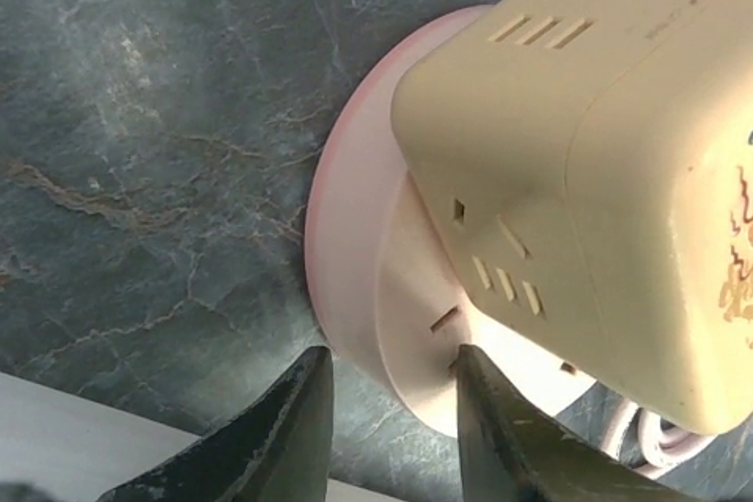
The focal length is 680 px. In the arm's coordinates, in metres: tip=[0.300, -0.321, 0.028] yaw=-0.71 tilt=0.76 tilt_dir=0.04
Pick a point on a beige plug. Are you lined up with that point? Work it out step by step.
Beige plug: at (665, 164)
Spot straight below the gripper: (390, 360)
Gap right in the image ≈ -0.008 m, after correcting for the viewing angle (in raw pixels, the point is right of the landing spot)
Gap up in the image ≈ 0.057 m
Image right, in the arm's axes = (cos(yaw), sin(yaw)) = (cos(-0.71), sin(-0.71)) = (0.758, -0.652)
Image up, in the arm's axes = (-sin(yaw), cos(yaw)) = (0.652, 0.758)
Move = gap right * image right + gap up * image up = -0.008 * (0.758, -0.652) + 0.057 * (0.652, 0.758) = (0.031, 0.048) m
Goal = tip + move = (0.300, -0.321) + (0.031, 0.048) = (0.331, -0.273) m
Length of the move = sqrt(0.031^2 + 0.048^2) = 0.057 m
Lined up (within 0.02 m)? 0.057 >= 0.02, so no
